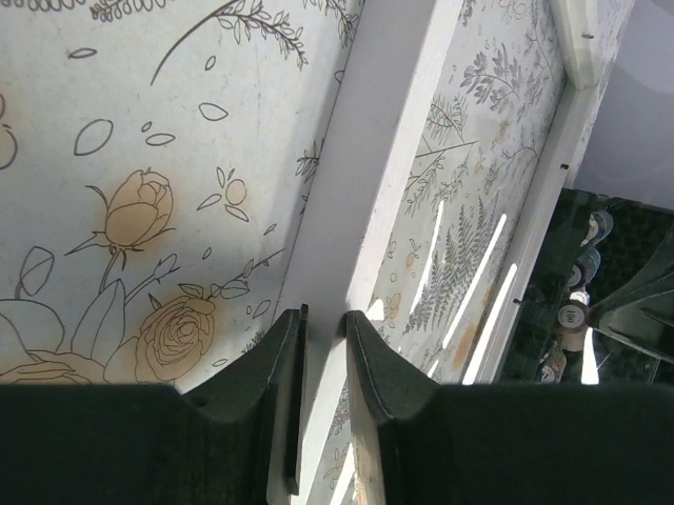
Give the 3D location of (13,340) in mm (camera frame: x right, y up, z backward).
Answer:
(-65, -18, -89)

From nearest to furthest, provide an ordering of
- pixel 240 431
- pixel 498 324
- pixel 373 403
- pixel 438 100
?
pixel 240 431, pixel 373 403, pixel 438 100, pixel 498 324

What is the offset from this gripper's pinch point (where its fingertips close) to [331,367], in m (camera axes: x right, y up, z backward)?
(0.002, -0.018, -0.001)

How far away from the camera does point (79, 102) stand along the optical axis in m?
0.086

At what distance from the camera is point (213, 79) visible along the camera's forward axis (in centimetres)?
10.9

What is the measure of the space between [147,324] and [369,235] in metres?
0.069

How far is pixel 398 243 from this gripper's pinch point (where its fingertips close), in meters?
0.088

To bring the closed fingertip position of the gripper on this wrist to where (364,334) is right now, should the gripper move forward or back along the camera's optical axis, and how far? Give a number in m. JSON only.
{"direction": "back", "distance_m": 0.035}

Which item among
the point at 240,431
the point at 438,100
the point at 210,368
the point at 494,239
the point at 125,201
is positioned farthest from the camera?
the point at 494,239

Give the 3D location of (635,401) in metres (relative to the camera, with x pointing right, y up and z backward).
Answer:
(0.022, -0.011, -0.034)

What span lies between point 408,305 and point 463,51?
5.37 inches

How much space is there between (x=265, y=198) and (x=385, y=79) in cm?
5.2

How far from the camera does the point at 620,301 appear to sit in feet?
0.993

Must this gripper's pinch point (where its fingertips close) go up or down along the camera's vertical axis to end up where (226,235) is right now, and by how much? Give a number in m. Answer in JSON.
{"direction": "up", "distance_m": 0.025}

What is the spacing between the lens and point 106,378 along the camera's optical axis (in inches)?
4.32

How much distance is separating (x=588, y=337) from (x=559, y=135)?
9.60 inches

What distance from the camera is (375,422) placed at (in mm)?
66

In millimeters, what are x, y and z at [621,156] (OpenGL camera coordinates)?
(430, 145, -684)

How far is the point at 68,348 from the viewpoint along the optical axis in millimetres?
99

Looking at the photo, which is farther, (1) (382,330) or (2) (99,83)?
(1) (382,330)

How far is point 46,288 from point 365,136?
0.317ft

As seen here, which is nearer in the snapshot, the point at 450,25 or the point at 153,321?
the point at 153,321

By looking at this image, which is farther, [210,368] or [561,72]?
[561,72]

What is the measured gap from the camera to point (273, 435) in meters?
0.071

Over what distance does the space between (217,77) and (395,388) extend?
0.083 metres

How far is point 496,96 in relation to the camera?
0.277m

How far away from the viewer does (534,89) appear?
0.342 meters
